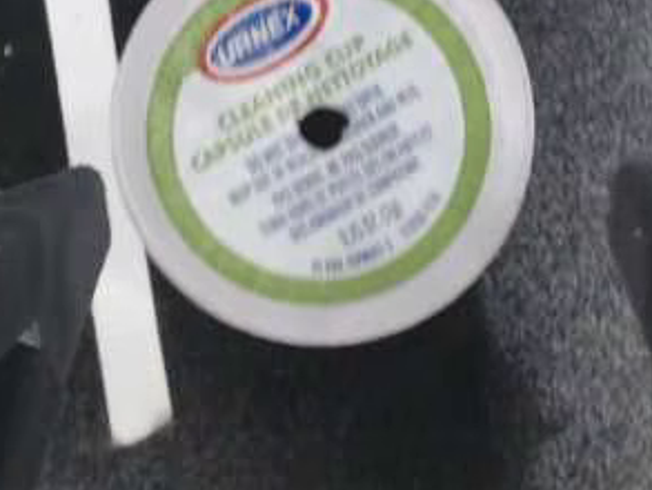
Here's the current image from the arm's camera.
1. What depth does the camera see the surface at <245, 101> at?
0.187 meters
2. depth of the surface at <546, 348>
0.204 meters
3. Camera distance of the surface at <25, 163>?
0.206 meters
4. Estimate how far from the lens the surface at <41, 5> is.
0.204 meters
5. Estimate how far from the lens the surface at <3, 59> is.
0.205 meters
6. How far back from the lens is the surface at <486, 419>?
0.205 meters
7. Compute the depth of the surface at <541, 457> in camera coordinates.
0.205 meters
